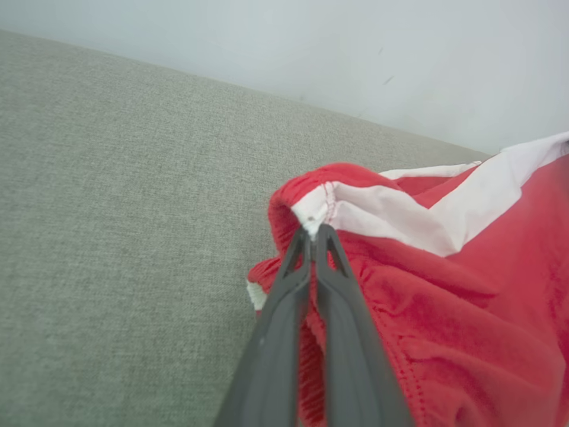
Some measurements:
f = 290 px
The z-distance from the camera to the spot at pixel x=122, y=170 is 171mm.
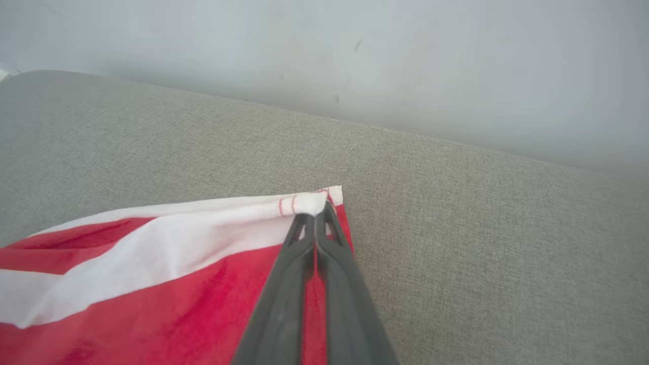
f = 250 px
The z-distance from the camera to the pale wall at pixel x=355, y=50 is 299mm.
